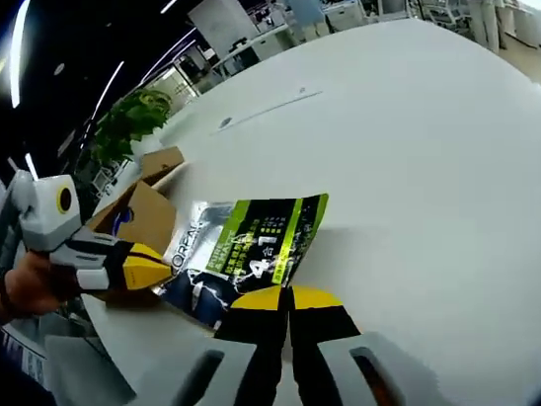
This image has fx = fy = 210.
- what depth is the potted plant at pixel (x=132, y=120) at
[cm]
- Roughly 57.6 centimeters
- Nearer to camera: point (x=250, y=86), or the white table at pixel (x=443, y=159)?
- The white table at pixel (x=443, y=159)
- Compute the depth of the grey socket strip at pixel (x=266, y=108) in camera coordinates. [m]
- Roughly 0.413 meters
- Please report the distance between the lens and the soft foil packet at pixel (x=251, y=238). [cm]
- Roughly 16.3 centimeters
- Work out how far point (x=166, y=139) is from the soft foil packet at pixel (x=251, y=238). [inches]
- Roughly 33.1 inches
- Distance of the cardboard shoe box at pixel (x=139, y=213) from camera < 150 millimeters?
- No
